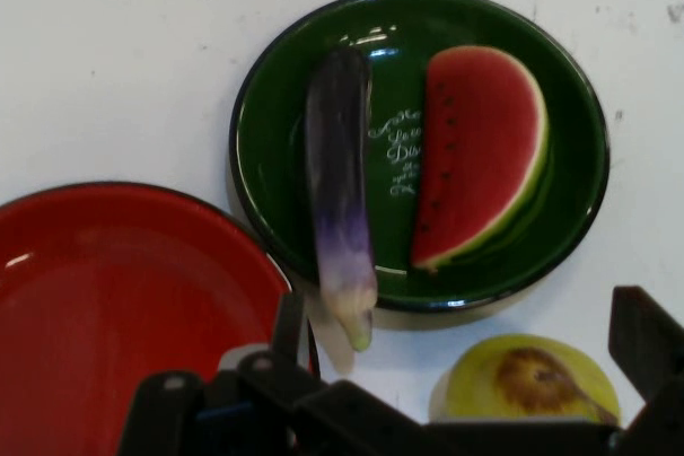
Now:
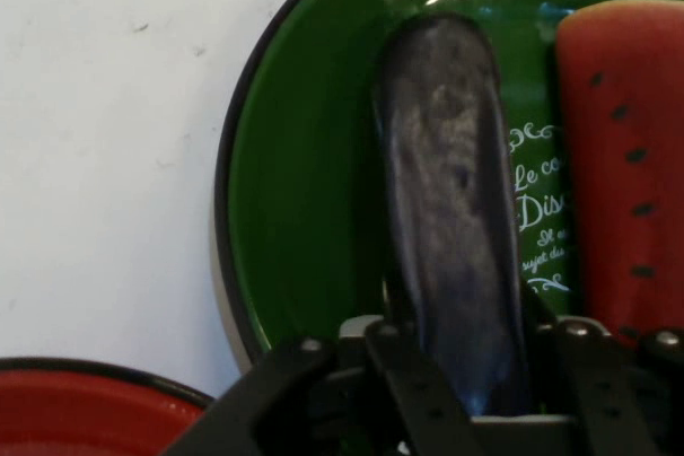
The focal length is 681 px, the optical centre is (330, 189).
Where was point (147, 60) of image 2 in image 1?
[203, 63]
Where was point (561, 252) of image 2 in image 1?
[414, 174]
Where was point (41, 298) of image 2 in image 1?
[133, 175]
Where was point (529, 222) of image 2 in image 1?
[400, 158]
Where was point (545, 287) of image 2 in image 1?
[403, 190]
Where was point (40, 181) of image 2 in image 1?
[139, 118]
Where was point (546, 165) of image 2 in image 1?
[414, 131]
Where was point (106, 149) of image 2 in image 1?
[176, 106]
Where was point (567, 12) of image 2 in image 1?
[435, 54]
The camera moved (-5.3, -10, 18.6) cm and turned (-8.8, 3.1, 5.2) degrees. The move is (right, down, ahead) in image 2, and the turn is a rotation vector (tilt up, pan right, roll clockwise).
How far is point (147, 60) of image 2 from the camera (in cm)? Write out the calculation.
Same point in image 1: (203, 63)
Lens distortion: small
Without the rotation = (203, 63) rotated by (8.8, -3.1, -5.2) degrees = (142, -37)
Disparity in y = -37 - 60 = -97 px
Pixels from centre = -37 - 189 = -226 px
Depth = (focal length * move down - pixels from centre * move ahead) / disparity = (681 * (-10) - (-226) * 18.6) / (-97) = (-6810 - (-4203.6)) / (-97) = -2606.4 / (-97) = 26.9 cm
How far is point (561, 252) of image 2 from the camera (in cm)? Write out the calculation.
Same point in image 1: (414, 174)
Lens distortion: small
Without the rotation = (414, 174) rotated by (8.8, -3.1, -5.2) degrees = (371, 63)
Disparity in x = 371 - 561 = -190 px
Pixels from centre = 371 - 330 = 41 px
Depth = (focal length * move right - pixels from centre * move ahead) / disparity = (681 * (-5.3) - 41 * 18.6) / (-190) = (-3609.3 - 762.6) / (-190) = -4371.9 / (-190) = 23.0 cm
